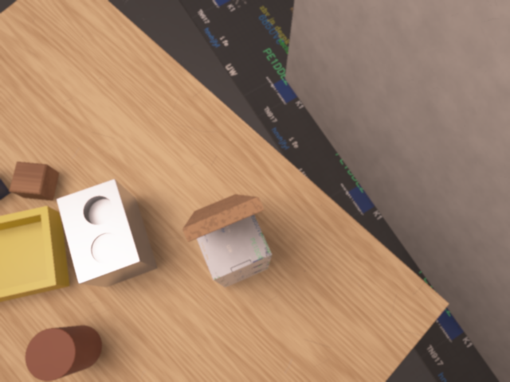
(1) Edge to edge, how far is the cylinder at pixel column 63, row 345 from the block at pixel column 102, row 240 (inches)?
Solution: 1.6 inches
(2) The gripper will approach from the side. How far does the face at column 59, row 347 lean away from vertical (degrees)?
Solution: 90 deg
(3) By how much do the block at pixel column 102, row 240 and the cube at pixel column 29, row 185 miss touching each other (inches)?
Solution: 1.5 inches
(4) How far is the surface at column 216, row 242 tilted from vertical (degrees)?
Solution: 90 deg
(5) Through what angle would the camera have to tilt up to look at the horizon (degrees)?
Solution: 75 deg
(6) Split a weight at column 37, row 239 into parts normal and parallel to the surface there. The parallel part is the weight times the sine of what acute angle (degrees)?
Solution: 0 deg
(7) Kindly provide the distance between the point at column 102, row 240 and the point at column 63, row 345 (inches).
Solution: 3.6 inches
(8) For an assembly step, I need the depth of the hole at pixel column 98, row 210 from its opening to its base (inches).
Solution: 0.6 inches
